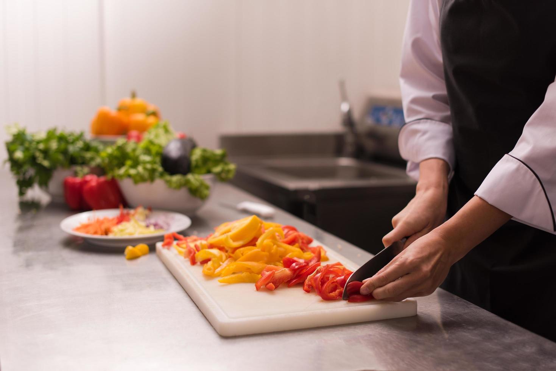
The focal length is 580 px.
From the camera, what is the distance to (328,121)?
2.89m

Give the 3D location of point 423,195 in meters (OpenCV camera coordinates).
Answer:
(0.28, 0.02, 1.12)

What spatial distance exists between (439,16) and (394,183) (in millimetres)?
956

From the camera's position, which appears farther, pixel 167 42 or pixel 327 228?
pixel 167 42

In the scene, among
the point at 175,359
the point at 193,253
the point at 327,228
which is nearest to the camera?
the point at 175,359

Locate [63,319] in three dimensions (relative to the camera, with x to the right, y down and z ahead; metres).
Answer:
(-0.32, 0.20, 0.85)

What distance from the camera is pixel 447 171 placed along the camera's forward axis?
47.8 inches

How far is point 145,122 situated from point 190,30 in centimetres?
88

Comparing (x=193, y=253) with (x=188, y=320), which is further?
(x=193, y=253)

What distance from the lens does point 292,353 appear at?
747 mm

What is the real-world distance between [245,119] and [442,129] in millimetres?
1558

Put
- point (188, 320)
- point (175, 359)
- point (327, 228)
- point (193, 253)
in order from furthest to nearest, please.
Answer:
1. point (327, 228)
2. point (193, 253)
3. point (188, 320)
4. point (175, 359)

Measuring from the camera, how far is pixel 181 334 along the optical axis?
0.80 m

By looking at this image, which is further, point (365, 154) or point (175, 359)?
point (365, 154)

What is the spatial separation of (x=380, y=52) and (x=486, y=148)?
1.87 metres

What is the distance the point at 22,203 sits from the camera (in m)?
1.72

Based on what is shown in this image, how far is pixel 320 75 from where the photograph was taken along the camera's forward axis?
111 inches

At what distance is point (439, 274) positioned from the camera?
2.84ft

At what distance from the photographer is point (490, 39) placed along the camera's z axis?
1.09 metres

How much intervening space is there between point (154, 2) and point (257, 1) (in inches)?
18.3

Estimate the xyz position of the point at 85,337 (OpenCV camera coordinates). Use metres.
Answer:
(-0.26, 0.21, 0.78)

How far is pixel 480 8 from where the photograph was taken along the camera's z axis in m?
1.10

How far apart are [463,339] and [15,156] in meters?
1.30
